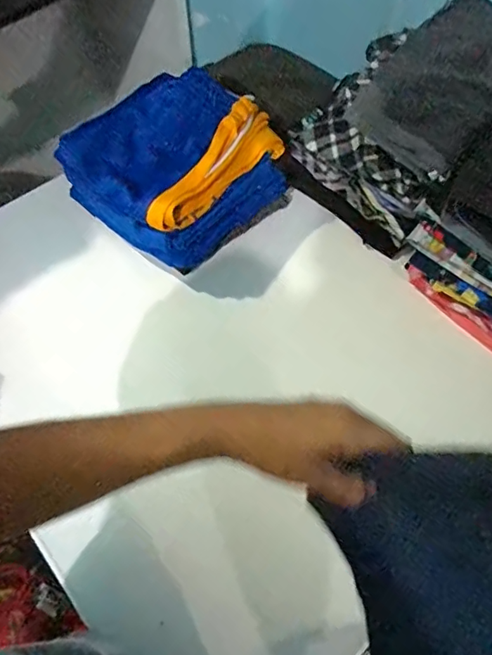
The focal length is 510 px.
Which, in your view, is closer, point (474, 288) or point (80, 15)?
point (474, 288)

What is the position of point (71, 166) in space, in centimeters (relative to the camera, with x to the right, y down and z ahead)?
(-25.0, -23.1, 73.0)

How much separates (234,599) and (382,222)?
1.754 feet

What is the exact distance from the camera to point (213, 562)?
0.563 metres

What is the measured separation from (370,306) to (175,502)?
1.367 feet

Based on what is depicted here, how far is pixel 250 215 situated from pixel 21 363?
381 mm

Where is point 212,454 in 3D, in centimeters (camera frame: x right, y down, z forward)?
(-2.3, 8.6, 34.5)

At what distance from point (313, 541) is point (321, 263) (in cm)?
40.2

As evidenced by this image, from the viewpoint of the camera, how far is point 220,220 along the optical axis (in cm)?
70.2

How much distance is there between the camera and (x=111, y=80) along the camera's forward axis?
3.558ft

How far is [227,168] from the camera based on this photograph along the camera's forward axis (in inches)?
27.07

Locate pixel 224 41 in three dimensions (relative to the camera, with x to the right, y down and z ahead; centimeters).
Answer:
(-3.8, -51.7, 92.1)

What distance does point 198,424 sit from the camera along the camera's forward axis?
34.3 centimetres

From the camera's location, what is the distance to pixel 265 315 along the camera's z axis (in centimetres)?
74.9

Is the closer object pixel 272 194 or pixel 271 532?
pixel 271 532

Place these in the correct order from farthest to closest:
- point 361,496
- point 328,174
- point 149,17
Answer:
point 149,17 > point 328,174 > point 361,496

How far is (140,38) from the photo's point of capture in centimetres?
106.1

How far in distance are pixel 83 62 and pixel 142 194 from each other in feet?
1.587

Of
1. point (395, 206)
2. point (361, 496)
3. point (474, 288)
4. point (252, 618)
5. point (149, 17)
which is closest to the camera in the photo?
point (361, 496)

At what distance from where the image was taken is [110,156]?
68.8 cm

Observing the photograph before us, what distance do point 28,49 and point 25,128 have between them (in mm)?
207

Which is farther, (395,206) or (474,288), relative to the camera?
(395,206)

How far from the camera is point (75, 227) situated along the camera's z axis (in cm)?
84.0
